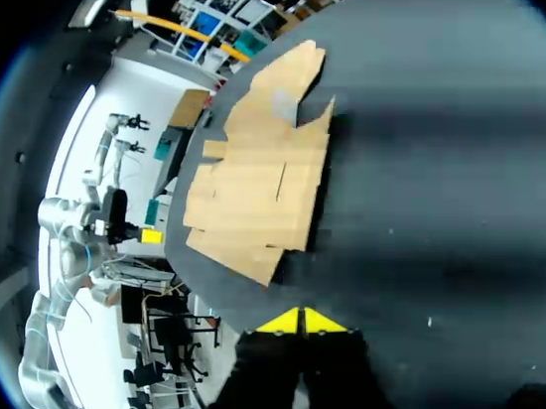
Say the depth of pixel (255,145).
Approx. 11.9 inches

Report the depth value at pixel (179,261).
Approx. 19.2 inches

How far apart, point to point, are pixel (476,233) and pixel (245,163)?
Approx. 11.5 inches

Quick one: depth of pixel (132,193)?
Approx. 101.3 inches

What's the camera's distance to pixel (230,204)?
Approx. 12.1 inches

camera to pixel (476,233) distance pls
Approx. 2.9 inches

